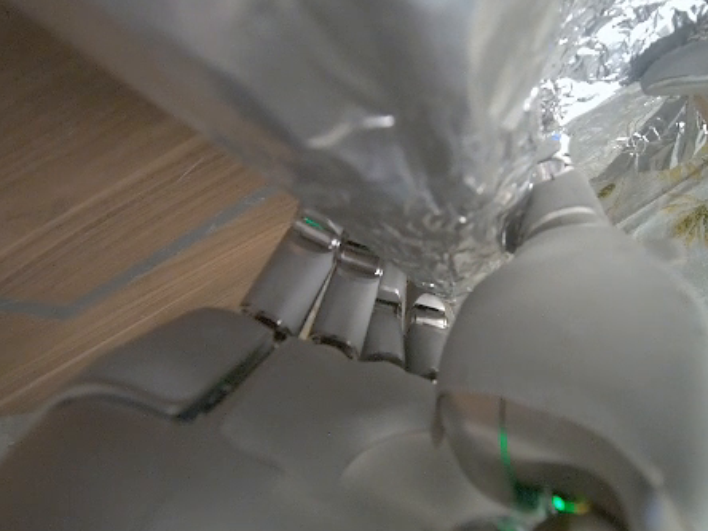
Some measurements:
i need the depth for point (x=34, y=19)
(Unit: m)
Close to 0.194 m.
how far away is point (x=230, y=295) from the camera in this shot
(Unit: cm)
Somewhere near 51.6 cm.
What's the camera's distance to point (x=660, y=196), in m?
About 0.436 m.
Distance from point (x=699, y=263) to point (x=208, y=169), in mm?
Estimated: 571 mm.
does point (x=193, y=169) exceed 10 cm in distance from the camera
Yes.
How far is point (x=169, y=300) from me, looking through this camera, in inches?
It's 18.2 in away.
